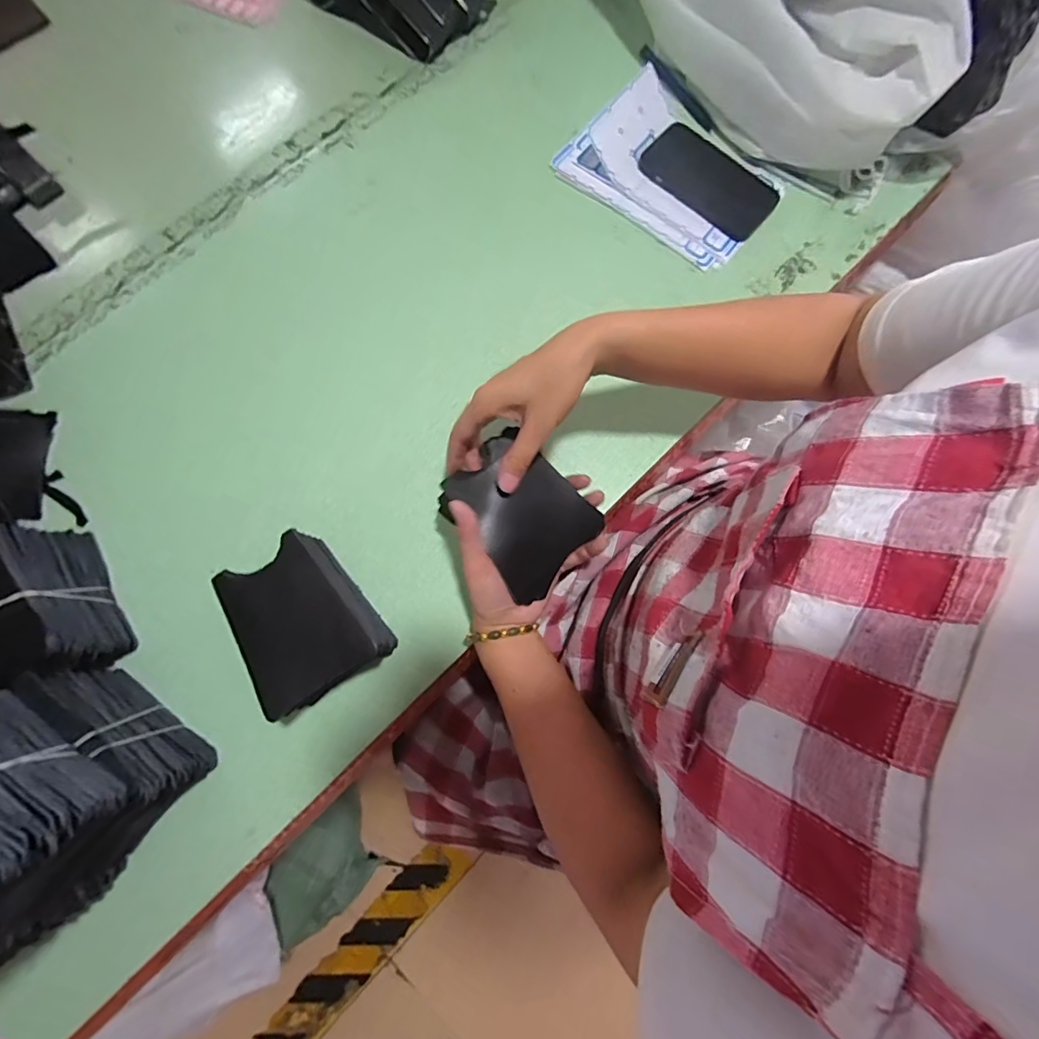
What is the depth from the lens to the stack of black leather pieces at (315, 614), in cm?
41.8
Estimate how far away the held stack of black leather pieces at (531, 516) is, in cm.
41.8
